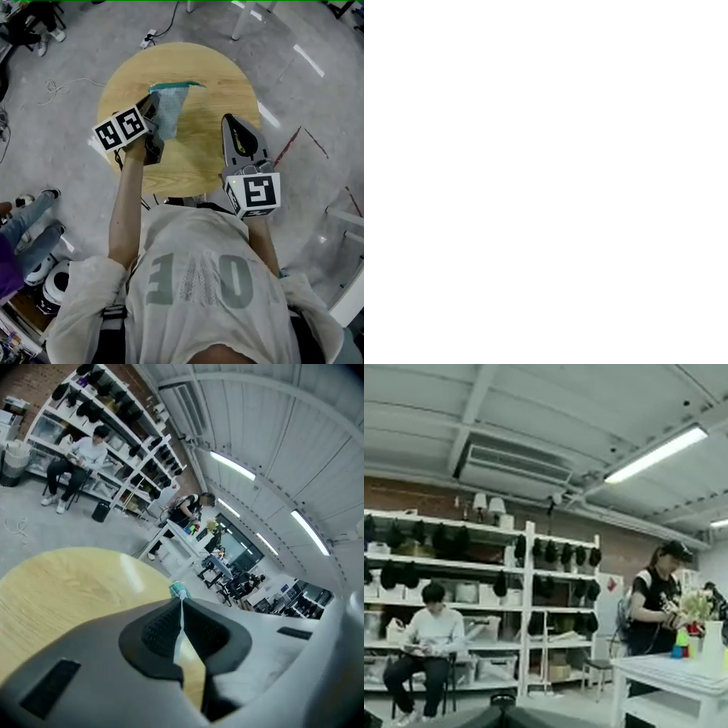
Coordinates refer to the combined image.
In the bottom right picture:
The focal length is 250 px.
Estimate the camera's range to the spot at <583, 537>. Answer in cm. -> 413.5
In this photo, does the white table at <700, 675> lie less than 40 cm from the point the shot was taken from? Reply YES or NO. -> NO.
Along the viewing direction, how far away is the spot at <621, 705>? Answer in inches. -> 45.8
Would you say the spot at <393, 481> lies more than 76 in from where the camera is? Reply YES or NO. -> YES.
